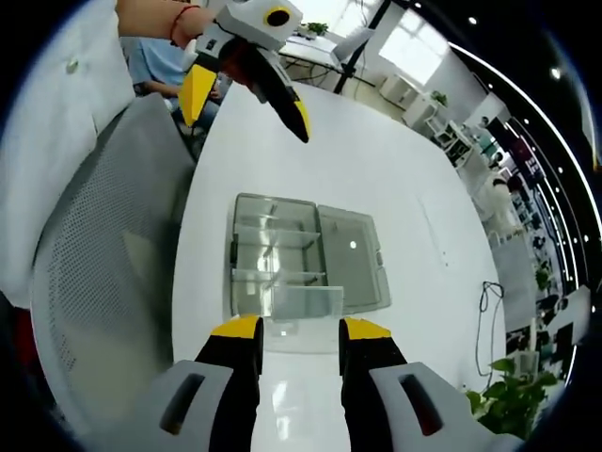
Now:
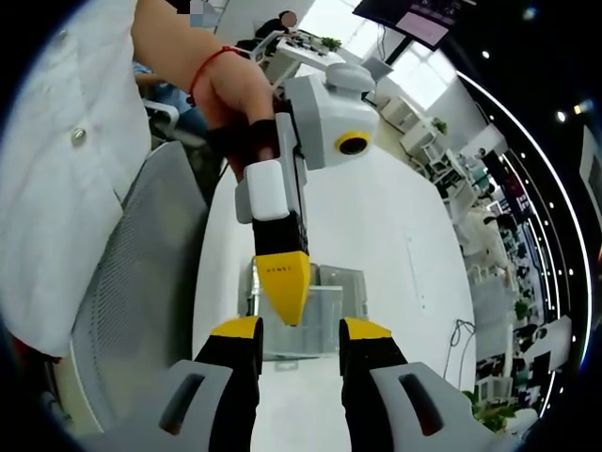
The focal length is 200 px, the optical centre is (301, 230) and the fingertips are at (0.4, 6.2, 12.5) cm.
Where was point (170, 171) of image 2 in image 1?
[153, 121]
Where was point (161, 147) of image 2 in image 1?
[144, 98]
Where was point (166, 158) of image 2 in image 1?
[148, 108]
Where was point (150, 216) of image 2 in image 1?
[130, 163]
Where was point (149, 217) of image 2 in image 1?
[128, 164]
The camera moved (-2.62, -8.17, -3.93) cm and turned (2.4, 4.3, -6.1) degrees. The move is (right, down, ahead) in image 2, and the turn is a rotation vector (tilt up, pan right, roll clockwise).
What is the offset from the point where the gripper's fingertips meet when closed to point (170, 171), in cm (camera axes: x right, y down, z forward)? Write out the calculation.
Match in image 1: (153, 121)
Lens distortion: too large to triangulate
Estimated depth ~ 21.2 cm
Right of the camera ~ -17.1 cm
Down from the camera ~ -7.7 cm
From the fingertips = (right, down, depth) - fingertips = (-17.1, -7.7, 21.2) - (0.4, 6.2, 12.5) = (-17.5, -13.9, 8.7) cm
Between the fingers? no
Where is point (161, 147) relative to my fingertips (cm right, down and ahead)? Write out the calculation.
Match in image 1: (144, 98)
Lens distortion: too large to triangulate
Estimated depth ~ 18.5 cm
Right of the camera ~ -17.2 cm
Down from the camera ~ -10.2 cm
From the fingertips = (right, down, depth) - fingertips = (-17.2, -10.2, 18.5) - (0.4, 6.2, 12.5) = (-17.6, -16.4, 6.0) cm
Between the fingers? no
